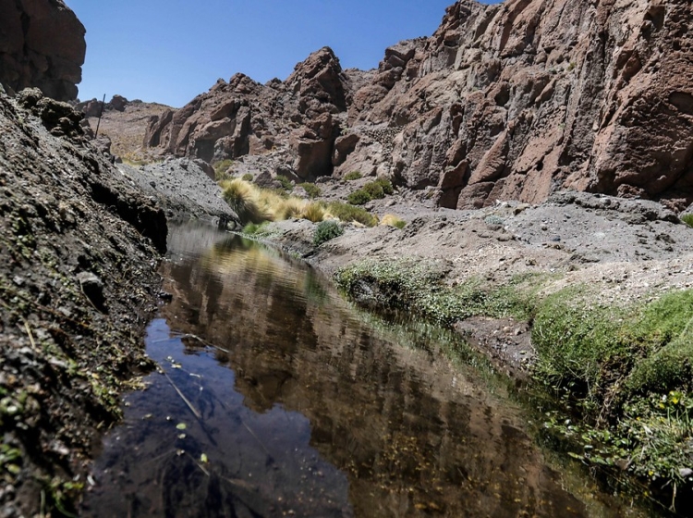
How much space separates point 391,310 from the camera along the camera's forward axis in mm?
12953

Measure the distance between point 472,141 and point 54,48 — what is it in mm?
48389

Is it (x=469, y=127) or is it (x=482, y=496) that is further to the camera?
(x=469, y=127)

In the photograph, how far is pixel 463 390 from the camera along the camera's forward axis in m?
6.57

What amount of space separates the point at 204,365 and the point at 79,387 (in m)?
1.91

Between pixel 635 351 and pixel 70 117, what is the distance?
1526 cm

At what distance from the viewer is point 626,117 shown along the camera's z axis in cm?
2019

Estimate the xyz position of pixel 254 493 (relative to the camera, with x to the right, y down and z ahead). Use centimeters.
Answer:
(-66, 169, 321)

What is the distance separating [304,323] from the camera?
873 cm

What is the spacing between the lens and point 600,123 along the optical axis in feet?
74.5

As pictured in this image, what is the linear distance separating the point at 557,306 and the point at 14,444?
8.48m

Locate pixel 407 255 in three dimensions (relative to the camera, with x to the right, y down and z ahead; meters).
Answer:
(2.21, -0.12, 16.19)

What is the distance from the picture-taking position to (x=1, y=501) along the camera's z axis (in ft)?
6.94

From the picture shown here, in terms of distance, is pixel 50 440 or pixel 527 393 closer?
pixel 50 440

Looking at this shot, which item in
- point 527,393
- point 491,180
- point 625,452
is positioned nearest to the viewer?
point 625,452

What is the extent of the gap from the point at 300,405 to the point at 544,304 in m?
6.37

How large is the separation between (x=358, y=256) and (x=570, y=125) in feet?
49.7

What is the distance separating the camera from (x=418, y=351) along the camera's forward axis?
8555mm

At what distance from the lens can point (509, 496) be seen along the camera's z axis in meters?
3.94

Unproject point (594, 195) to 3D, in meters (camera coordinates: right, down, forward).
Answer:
(10.48, -2.67, 18.73)

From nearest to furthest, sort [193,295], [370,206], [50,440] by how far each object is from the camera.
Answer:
[50,440] < [193,295] < [370,206]

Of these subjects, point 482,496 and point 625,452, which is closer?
point 482,496

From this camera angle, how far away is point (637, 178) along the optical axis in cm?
1983
